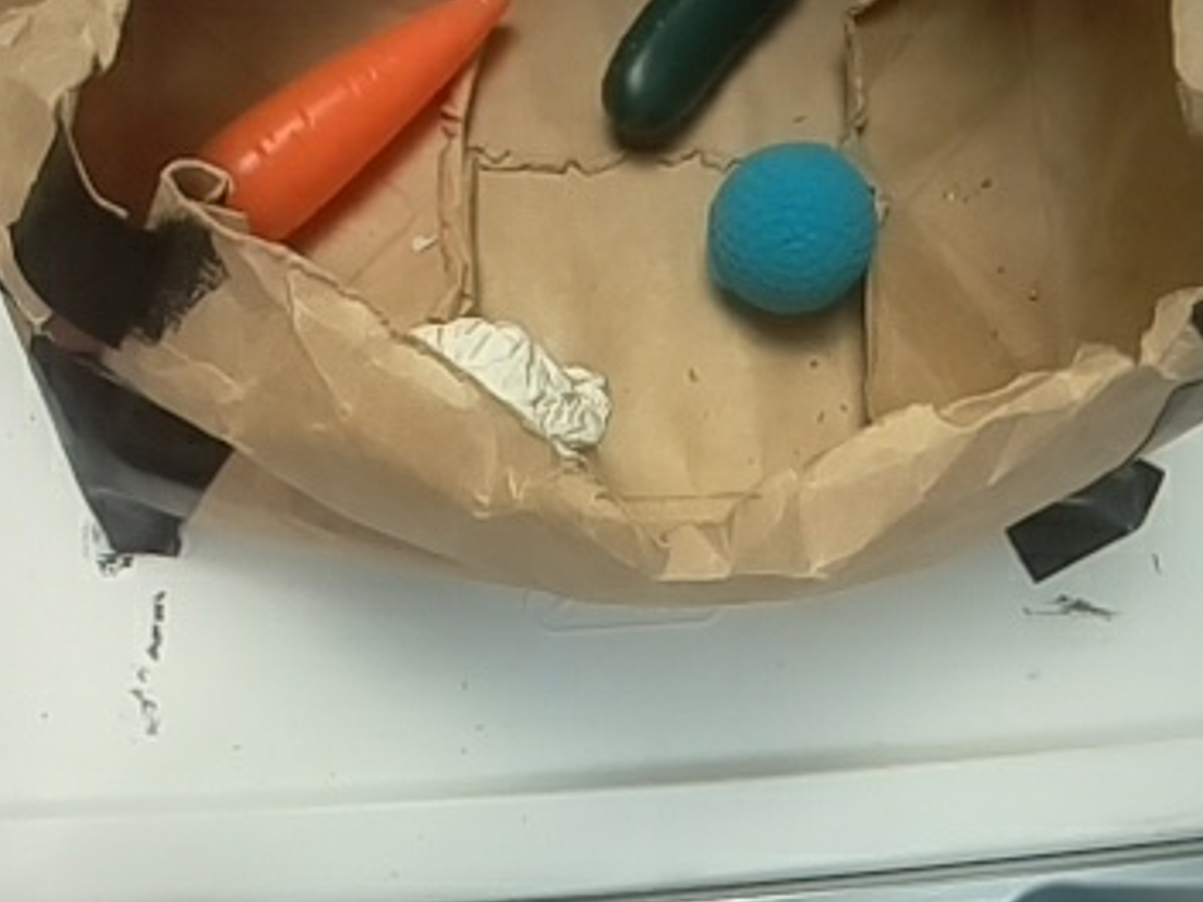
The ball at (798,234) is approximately 4 cm in width.
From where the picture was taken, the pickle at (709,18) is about 28 cm away.
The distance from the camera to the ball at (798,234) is 27 cm.
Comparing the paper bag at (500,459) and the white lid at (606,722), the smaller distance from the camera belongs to the paper bag.
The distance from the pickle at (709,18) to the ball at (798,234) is 6 cm.
